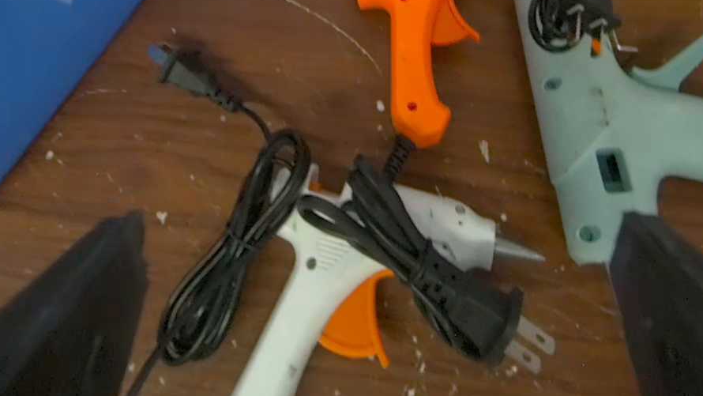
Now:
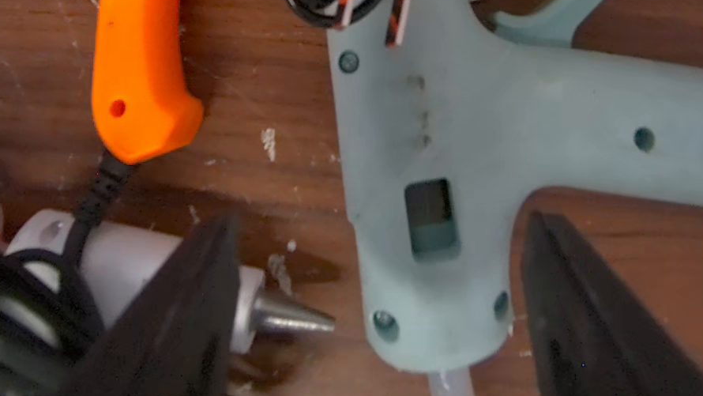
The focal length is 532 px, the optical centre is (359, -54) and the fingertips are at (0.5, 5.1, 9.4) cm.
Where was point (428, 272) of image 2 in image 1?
[614, 200]
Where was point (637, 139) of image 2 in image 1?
out of view
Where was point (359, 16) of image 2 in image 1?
[567, 48]
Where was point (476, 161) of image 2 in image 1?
[634, 142]
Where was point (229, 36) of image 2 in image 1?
[454, 83]
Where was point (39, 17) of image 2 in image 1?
[335, 64]
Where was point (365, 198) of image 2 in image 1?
[571, 156]
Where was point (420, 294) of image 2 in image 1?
[611, 213]
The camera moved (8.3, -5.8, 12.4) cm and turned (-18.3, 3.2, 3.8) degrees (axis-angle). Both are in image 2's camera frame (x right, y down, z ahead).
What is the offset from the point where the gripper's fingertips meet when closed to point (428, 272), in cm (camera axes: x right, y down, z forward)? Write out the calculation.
In image 1: (614, 200)
Lens distortion: small
Corrected for the turn = (614, 200) rotated by (18.3, -3.2, -3.8) degrees = (568, -4)
Disparity in y = -4 - 272 = -276 px
Pixels from centre = -4 - (-54) = 50 px
Depth = (focal length * move down - pixels from centre * move ahead) / disparity = (532 * (-5.8) - 50 * 12.4) / (-276) = (-3085.6 - 620) / (-276) = -3705.6 / (-276) = 13.4 cm
Right of the camera ~ 1.7 cm
Down from the camera ~ 7.7 cm
From the fingertips = (right, down, depth) - fingertips = (1.7, 7.7, 13.4) - (0.5, 5.1, 9.4) = (1.2, 2.6, 4.0) cm
Between the fingers? no
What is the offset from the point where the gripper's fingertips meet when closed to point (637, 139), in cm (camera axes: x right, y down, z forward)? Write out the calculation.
In image 1: out of view, so can't triangulate
Depth by eye ~ 14.9 cm
Right of the camera ~ 7.7 cm
Down from the camera ~ 5.0 cm
From the fingertips = (right, down, depth) - fingertips = (7.7, 5.0, 14.9) - (0.5, 5.1, 9.4) = (7.2, -0.1, 5.5) cm
Between the fingers? no
